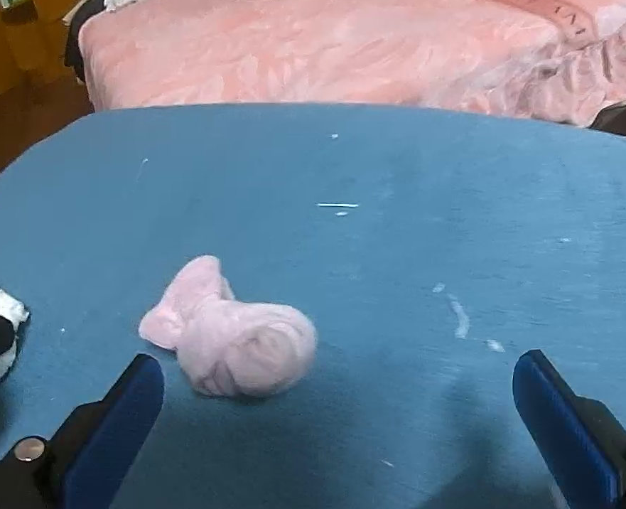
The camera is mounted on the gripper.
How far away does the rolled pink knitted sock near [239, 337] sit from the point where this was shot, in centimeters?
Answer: 13.7 cm
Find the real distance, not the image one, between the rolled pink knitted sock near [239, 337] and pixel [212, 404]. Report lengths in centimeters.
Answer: 4.3 cm
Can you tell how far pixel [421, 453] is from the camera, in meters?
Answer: 0.134 m
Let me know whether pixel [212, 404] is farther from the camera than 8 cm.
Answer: Yes
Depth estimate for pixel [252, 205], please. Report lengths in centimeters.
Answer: 23.8 cm
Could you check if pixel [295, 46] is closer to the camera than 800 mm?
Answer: Yes
